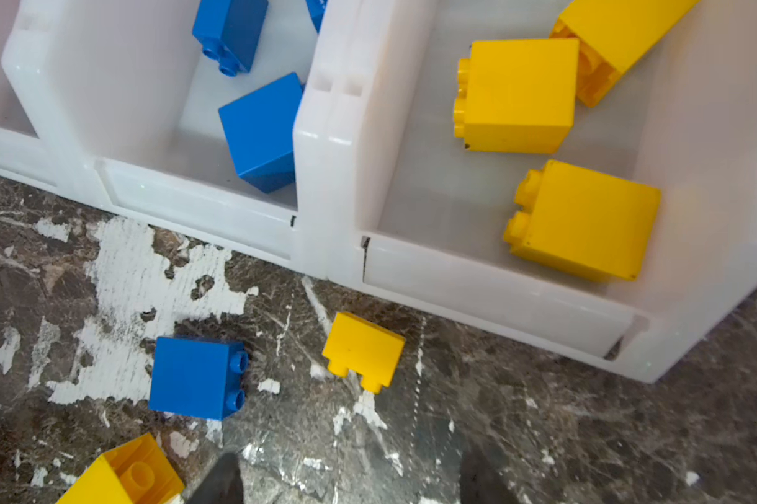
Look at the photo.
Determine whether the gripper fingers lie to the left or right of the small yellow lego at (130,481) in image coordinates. right
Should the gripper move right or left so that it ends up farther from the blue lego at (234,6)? right
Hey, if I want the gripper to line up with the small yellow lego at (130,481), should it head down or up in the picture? down
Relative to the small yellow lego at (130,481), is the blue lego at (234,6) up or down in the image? up
